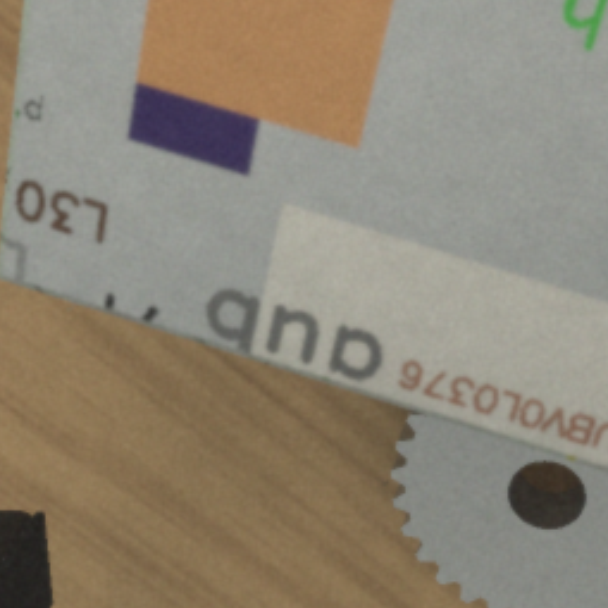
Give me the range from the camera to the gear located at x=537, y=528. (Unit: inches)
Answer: 6
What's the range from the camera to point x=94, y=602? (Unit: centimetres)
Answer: 19
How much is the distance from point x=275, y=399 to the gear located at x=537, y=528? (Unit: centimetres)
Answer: 4
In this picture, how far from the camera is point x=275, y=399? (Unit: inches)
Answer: 6
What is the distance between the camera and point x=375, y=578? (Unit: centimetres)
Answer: 17
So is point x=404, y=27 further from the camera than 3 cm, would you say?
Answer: Yes.
